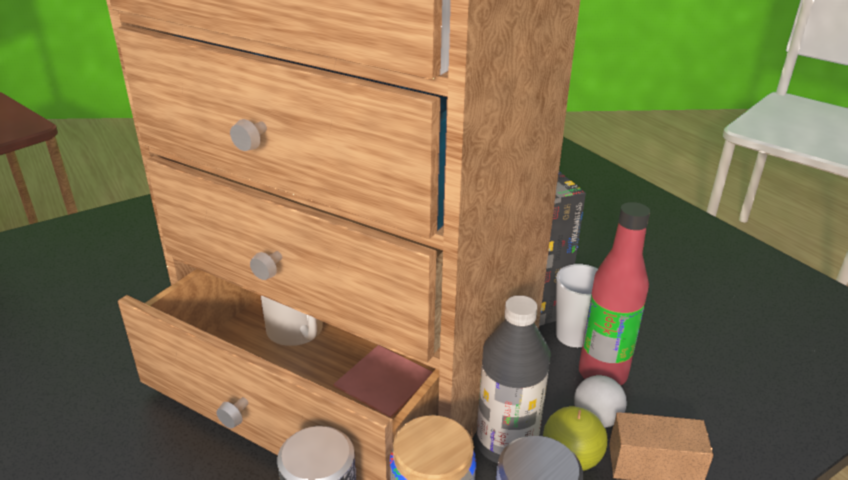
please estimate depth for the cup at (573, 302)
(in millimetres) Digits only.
869
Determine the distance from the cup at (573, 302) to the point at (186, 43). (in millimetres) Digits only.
524
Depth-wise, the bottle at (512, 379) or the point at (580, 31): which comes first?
bottle at (512, 379)
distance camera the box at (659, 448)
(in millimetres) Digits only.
712
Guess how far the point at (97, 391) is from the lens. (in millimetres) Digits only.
840
